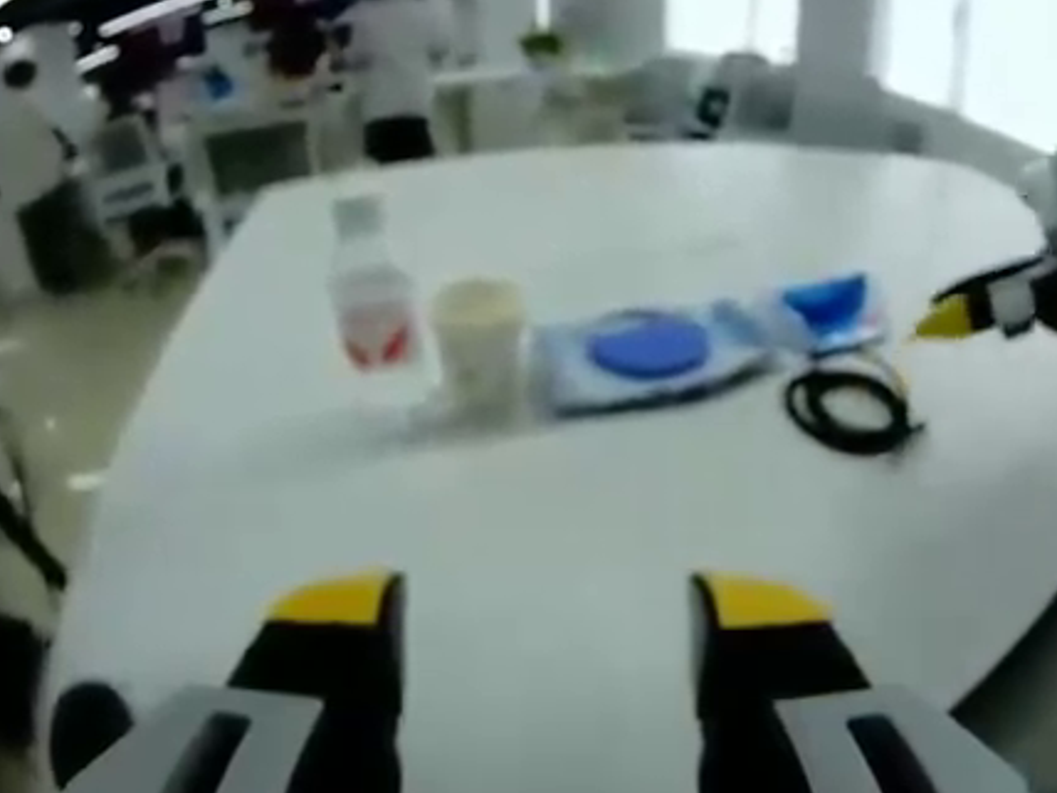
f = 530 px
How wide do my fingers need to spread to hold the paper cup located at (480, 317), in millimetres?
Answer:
Looks like 57 mm.
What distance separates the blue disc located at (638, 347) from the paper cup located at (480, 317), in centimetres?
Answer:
About 15.0 cm apart.
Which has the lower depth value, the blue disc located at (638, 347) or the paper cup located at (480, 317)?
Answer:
The paper cup is the nearer one.
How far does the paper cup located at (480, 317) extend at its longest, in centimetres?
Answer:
Roughly 10.4 cm.
